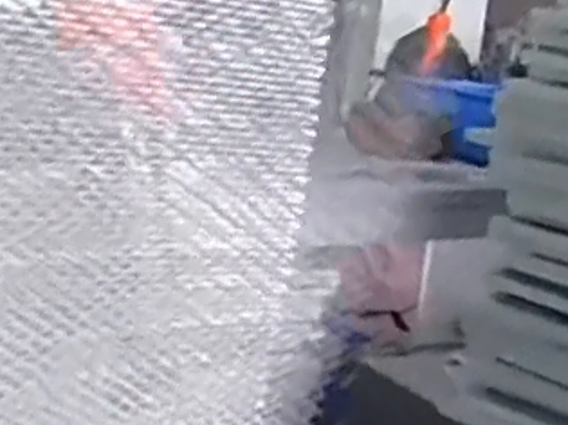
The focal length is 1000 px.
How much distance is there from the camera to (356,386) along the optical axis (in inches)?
52.64

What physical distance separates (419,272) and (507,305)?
1.124 metres

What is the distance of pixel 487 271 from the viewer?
2.400 feet

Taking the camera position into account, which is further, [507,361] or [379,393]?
[379,393]

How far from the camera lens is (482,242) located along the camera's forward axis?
739mm

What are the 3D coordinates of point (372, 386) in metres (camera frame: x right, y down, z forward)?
(0.114, 0.225, 1.307)

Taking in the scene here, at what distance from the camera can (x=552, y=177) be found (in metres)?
0.714

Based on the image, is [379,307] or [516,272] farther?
[379,307]

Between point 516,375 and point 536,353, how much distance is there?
0.033m

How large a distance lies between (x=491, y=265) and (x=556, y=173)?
0.080 m

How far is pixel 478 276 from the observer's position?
0.740 m

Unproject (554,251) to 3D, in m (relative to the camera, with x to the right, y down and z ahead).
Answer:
(0.183, 0.026, 0.691)

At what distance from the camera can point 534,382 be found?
2.366ft

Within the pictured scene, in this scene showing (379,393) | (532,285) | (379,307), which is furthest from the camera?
(379,307)

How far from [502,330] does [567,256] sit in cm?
8.1

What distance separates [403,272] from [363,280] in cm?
12.8

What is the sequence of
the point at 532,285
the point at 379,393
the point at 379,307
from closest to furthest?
the point at 532,285 → the point at 379,393 → the point at 379,307

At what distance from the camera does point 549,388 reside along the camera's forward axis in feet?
2.328

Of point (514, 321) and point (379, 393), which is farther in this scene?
point (379, 393)

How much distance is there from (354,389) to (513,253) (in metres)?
0.667

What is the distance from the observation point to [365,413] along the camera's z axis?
1335mm

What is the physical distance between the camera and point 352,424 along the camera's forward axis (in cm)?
135.8

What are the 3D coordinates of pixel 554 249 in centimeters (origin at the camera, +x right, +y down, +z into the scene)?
(18.4, 2.5, 69.2)
